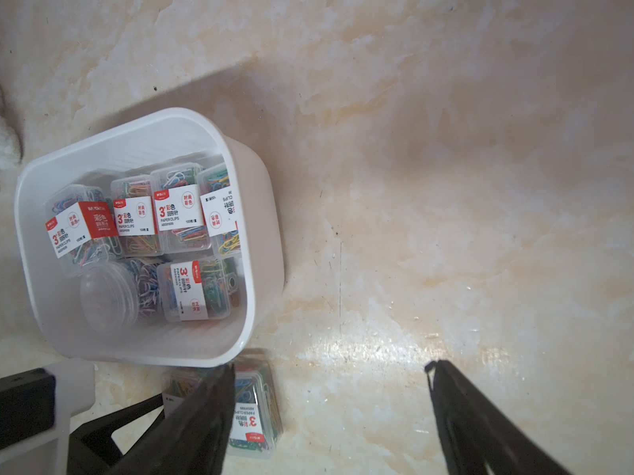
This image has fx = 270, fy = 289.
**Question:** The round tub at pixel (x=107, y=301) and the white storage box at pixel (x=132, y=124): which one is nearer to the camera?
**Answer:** The white storage box.

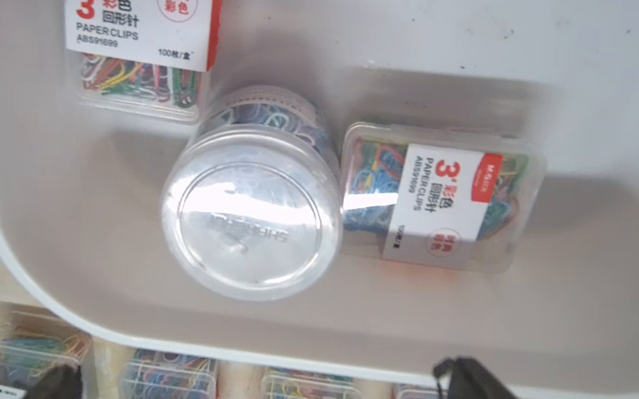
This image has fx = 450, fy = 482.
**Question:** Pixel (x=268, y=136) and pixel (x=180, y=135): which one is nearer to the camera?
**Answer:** Pixel (x=268, y=136).

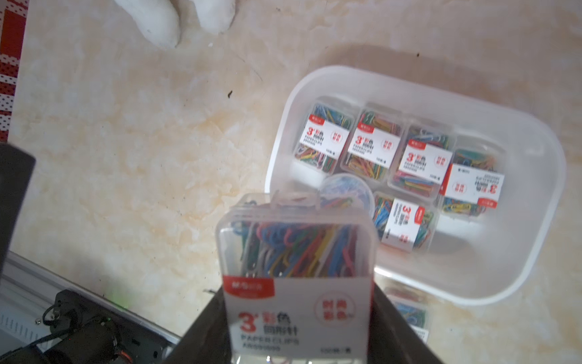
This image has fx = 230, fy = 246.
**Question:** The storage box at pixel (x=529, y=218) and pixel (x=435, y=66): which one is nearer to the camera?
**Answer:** The storage box at pixel (x=529, y=218).

